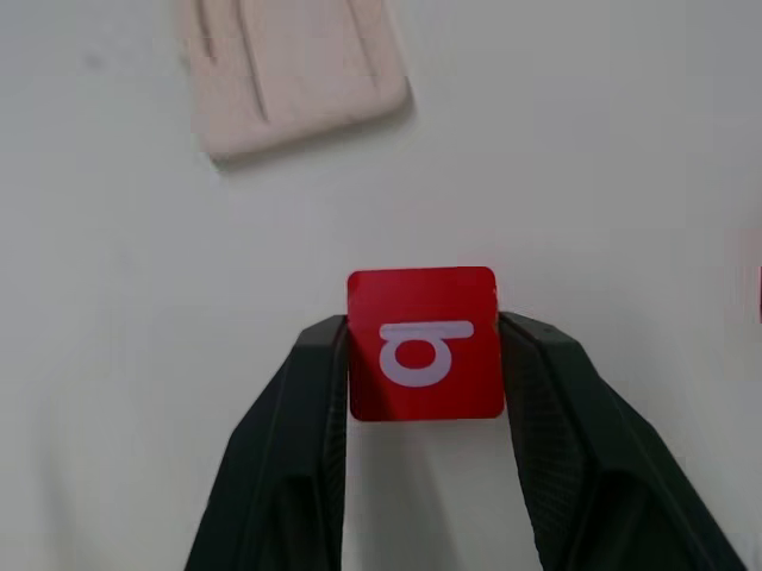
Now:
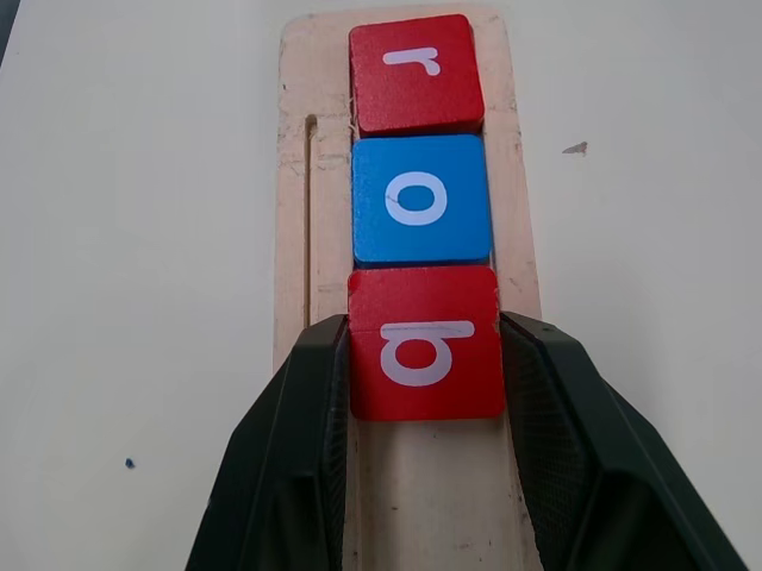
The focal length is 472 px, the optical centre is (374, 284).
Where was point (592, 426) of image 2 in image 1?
on the gripper
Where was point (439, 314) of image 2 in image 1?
moved
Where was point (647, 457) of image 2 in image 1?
on the gripper
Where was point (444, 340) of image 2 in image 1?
moved
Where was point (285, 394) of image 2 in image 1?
on the gripper
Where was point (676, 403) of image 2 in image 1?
out of view
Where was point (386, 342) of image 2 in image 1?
moved
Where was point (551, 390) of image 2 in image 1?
on the gripper
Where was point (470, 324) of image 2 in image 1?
moved
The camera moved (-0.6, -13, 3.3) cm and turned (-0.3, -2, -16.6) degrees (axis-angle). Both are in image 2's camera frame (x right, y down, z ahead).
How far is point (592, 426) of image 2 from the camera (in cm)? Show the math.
In image 1: it moves with the camera, so can't triangulate
Depth by eye ≈ 6.3 cm
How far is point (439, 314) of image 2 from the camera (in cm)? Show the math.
In image 1: it moved, so can't triangulate
Depth by eye ≈ 9.4 cm
